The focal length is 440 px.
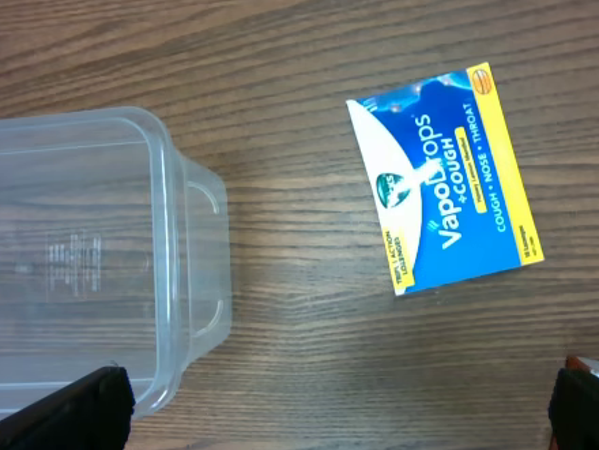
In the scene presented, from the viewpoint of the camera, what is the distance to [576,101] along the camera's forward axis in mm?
248

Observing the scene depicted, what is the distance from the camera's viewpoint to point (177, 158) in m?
0.200

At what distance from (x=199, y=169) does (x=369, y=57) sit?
0.417 ft

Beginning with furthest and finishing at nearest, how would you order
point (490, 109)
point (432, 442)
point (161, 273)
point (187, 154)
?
point (187, 154) > point (432, 442) > point (490, 109) > point (161, 273)

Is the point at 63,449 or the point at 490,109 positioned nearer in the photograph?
the point at 63,449

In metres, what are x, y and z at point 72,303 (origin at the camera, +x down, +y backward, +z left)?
(0.053, -0.310, 0.152)

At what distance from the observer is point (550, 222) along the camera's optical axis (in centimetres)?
24.7

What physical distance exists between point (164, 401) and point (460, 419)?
16.9 centimetres

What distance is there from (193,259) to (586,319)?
22.3cm

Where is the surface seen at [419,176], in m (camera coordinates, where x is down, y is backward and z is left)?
(-0.026, -0.236, -0.066)

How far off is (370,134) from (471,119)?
0.055 meters

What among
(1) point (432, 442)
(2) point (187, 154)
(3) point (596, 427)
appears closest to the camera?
(3) point (596, 427)

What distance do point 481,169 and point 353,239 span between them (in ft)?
0.281

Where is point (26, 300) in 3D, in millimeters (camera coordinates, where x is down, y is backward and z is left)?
(52, -318, 187)

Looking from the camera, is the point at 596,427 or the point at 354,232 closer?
the point at 596,427

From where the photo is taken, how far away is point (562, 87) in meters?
0.251

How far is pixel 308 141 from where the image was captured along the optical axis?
0.282 meters

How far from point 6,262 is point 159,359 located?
0.200 metres

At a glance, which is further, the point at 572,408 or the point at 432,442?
the point at 432,442

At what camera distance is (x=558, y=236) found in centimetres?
24.6

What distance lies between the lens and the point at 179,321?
0.190 meters

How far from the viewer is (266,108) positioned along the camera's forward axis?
29.0cm

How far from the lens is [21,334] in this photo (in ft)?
1.039
